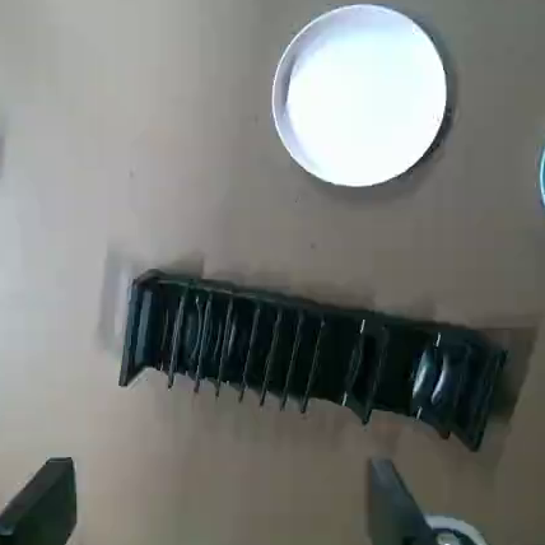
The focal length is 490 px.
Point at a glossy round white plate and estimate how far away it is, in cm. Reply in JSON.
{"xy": [360, 85], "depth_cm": 54.1}
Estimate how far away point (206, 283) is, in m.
0.580
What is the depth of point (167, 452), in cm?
63.1
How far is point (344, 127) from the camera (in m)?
0.550
